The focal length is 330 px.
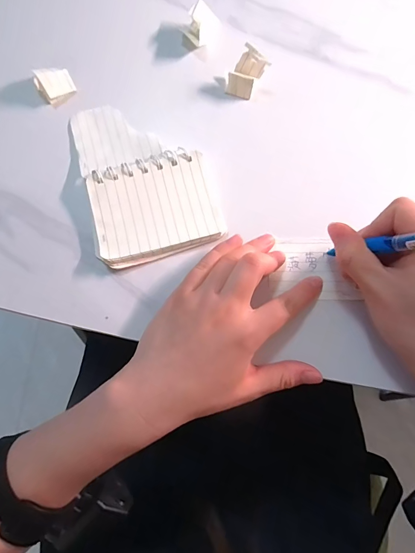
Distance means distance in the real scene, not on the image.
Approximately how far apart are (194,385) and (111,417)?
0.192 ft

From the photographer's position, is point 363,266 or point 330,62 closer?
point 363,266

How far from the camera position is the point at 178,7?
1.103 ft

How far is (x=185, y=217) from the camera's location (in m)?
0.272

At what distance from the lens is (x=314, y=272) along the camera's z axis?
268 millimetres

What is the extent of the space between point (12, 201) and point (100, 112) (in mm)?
114

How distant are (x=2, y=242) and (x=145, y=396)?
17.9 centimetres

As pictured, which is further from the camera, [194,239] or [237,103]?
[237,103]

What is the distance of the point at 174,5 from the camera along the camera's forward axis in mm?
337

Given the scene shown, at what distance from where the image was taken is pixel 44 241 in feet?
0.920

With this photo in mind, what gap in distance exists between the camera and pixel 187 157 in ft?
0.923

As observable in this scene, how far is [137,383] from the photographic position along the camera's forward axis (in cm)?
22.2

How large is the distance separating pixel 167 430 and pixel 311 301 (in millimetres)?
138

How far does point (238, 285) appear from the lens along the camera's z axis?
0.227 metres

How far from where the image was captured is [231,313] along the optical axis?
22.5 cm

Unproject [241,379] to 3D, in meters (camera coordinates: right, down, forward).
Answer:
(0.023, 0.070, 0.229)

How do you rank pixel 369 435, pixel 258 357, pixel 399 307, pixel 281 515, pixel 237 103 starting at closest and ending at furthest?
pixel 399 307, pixel 258 357, pixel 237 103, pixel 281 515, pixel 369 435

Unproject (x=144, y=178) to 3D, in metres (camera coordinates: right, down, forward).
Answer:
(-0.053, -0.083, 0.281)

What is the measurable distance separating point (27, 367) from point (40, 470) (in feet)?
3.121

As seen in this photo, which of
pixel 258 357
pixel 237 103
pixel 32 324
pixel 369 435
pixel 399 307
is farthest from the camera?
pixel 32 324

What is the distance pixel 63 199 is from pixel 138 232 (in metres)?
0.078

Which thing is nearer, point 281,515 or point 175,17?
point 175,17

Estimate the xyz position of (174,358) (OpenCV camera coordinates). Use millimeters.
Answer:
(-22, 55, 223)
